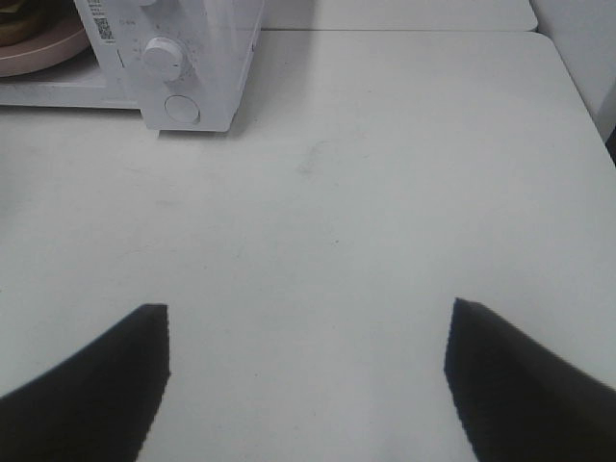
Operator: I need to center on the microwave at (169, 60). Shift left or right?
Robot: left
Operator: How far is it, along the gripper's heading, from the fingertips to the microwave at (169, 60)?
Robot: 14.4 inches
